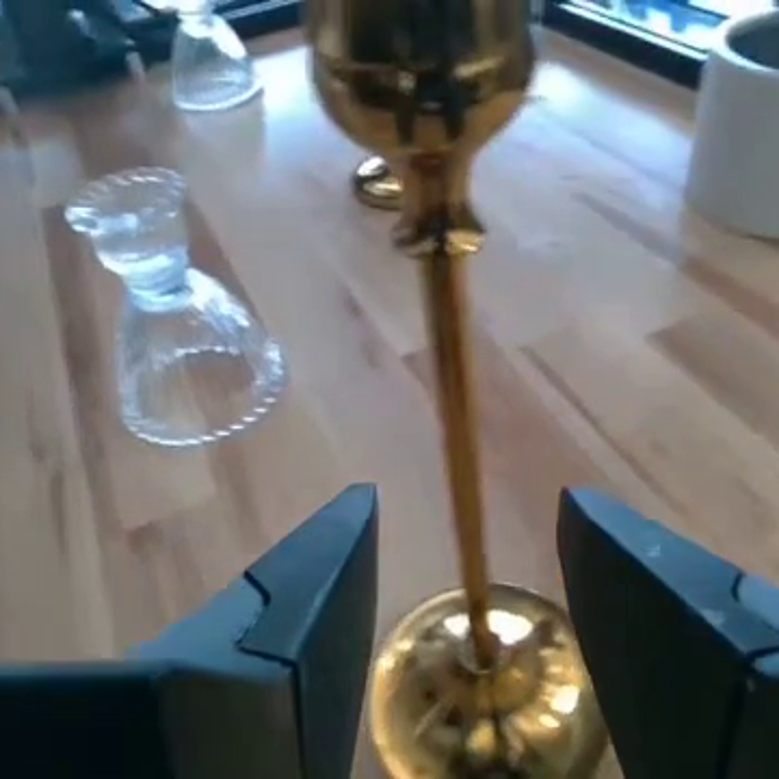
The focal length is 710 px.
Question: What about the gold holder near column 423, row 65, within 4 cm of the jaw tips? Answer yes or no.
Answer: No.

